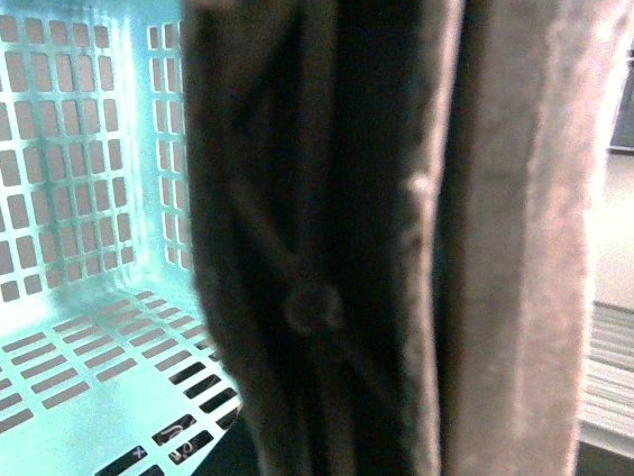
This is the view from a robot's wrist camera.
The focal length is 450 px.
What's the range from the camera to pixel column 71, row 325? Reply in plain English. Pixel column 71, row 325 lies at roughly 29.4 centimeters from the camera.
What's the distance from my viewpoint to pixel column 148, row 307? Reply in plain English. The distance from the camera to pixel column 148, row 307 is 31.7 centimeters.
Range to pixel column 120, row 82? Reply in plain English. Pixel column 120, row 82 sits 29.1 centimeters from the camera.
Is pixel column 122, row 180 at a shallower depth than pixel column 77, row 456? Nope
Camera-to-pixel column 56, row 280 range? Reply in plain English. The estimated depth of pixel column 56, row 280 from the camera is 29.3 centimeters.
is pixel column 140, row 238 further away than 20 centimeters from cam Yep
